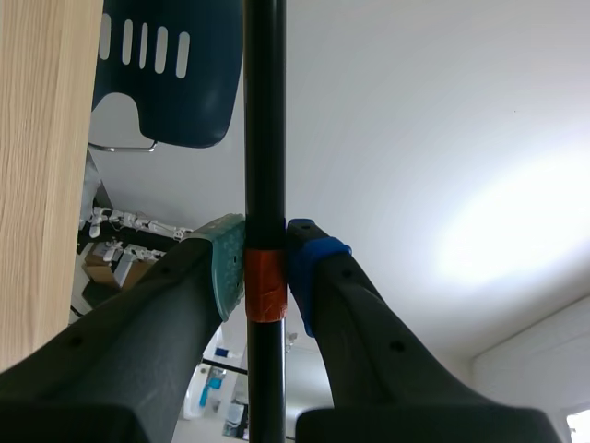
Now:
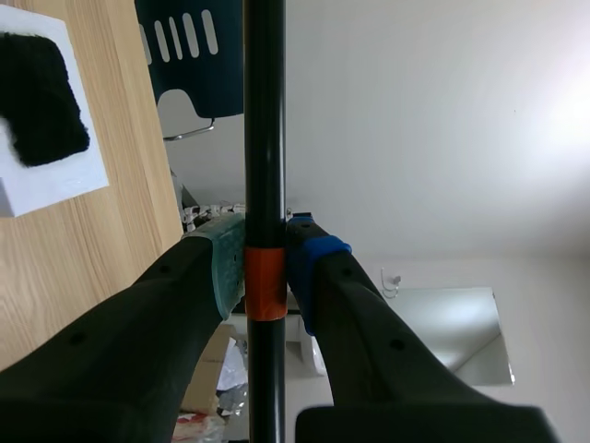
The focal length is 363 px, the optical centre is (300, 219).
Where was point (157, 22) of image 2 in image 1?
[128, 21]
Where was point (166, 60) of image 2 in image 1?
[125, 62]
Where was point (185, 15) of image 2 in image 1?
[162, 28]
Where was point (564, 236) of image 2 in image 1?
[450, 336]
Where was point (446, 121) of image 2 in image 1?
[382, 209]
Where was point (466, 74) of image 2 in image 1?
[411, 176]
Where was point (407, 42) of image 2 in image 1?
[369, 131]
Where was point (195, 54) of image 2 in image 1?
[159, 70]
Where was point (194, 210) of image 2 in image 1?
[105, 213]
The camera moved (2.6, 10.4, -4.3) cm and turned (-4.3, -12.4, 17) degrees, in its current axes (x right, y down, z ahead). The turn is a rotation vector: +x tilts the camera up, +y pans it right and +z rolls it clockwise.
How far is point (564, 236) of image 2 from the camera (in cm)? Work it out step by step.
Same point in image 1: (450, 336)
Lens distortion: small
Corrected for the turn = (450, 336) rotated by (4.3, 12.4, -17) degrees = (576, 254)
Parallax in y = 254 - 236 = 18 px
Pixels from centre = 254 - 219 = 35 px
Depth = (focal length × move down - pixels from centre × move ahead) / parallax = (363 × 10.4 - 35 × (-4.3)) / 18 = (3775.2 - (-150.5)) / 18 = 3925.7 / 18 = 218.1 cm
